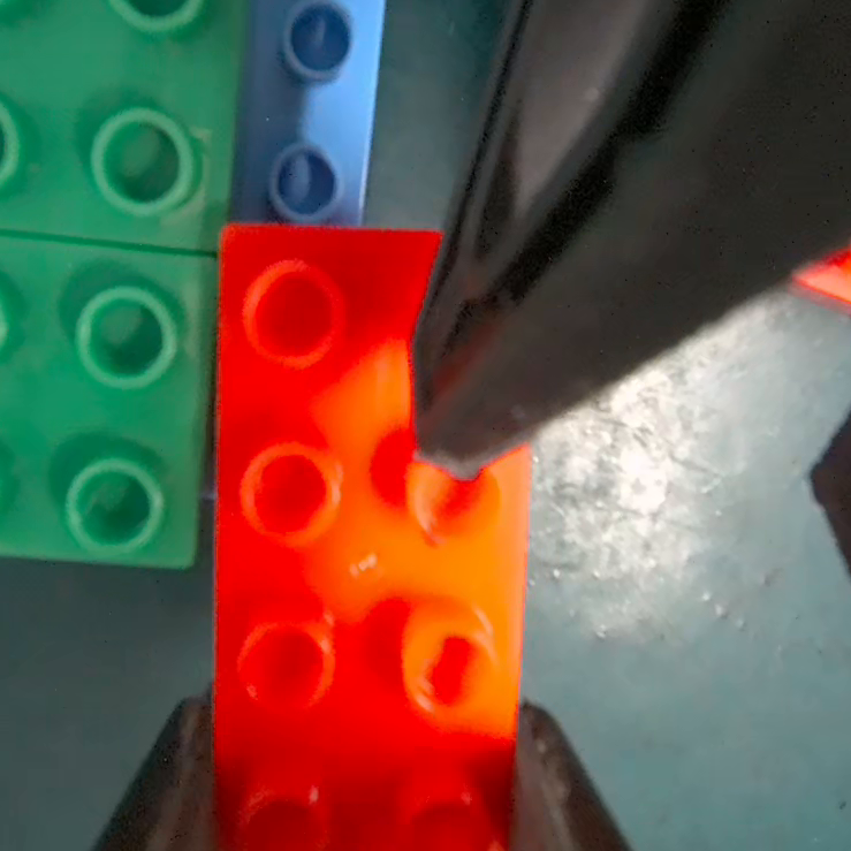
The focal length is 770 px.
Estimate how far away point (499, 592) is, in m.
0.077
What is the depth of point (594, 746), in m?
0.132
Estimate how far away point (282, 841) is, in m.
0.075
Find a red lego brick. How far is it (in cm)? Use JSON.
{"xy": [366, 549], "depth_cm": 7.5}
